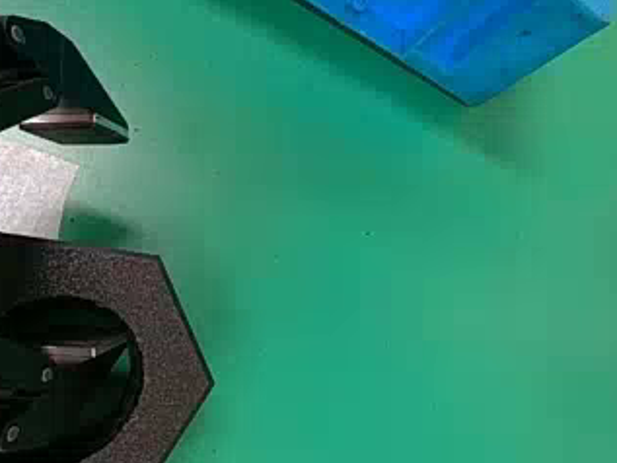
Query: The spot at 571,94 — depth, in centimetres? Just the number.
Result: 40.0
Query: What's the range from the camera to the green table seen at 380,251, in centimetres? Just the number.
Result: 25.3
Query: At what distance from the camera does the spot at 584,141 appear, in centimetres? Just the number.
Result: 39.1
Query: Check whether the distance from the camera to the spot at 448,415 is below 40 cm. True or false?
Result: True
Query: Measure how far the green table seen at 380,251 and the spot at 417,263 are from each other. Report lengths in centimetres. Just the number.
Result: 2.9
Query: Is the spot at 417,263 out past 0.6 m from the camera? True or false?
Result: False
